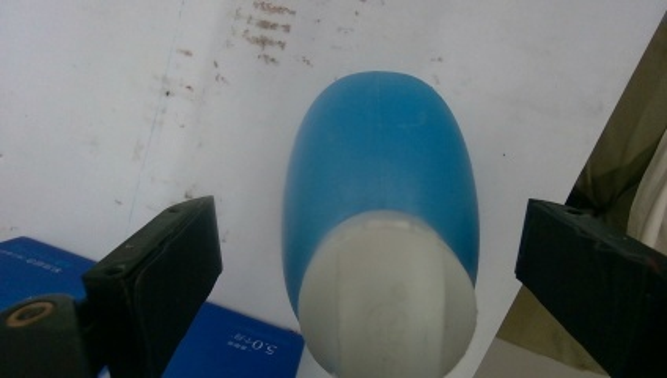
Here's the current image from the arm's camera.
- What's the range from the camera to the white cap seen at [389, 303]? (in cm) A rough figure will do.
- 5 centimeters
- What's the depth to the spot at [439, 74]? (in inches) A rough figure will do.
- 9 inches
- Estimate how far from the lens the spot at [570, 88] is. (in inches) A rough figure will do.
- 9 inches
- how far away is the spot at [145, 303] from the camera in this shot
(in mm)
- 62 millimeters
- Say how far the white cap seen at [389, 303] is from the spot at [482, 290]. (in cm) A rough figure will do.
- 23 centimeters
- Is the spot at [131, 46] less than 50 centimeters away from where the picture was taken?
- Yes
